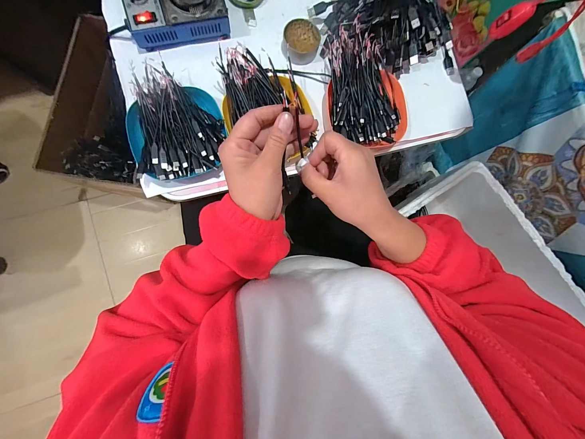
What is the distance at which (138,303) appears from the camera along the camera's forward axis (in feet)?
0.891

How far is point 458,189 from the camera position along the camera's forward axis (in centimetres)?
71.0

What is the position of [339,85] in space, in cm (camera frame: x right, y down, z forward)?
(7.6, -21.8, 40.3)

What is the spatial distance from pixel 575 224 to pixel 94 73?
1.278 m

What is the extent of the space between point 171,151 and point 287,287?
0.854 feet

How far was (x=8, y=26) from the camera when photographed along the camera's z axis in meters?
0.537

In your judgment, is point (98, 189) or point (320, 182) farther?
point (98, 189)

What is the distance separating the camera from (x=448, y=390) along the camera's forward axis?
172 millimetres

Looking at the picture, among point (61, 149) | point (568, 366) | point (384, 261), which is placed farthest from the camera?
point (61, 149)

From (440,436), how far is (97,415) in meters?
0.242

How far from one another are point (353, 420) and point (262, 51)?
1.521 feet

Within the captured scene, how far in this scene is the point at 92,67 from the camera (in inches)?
26.72

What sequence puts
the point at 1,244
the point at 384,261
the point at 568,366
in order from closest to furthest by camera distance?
the point at 568,366 < the point at 384,261 < the point at 1,244

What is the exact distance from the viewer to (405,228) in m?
0.291

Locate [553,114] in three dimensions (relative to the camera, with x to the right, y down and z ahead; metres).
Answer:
(0.569, -0.228, 0.539)

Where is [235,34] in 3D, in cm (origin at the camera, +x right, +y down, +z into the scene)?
(-9.8, -31.6, 42.4)

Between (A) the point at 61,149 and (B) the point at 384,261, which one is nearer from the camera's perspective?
(B) the point at 384,261

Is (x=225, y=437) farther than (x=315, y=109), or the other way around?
(x=315, y=109)

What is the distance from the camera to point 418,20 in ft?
1.359

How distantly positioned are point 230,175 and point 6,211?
1.041m

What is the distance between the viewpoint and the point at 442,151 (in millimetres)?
822

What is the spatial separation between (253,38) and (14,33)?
57.4 cm

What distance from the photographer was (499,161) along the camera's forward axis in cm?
71.2
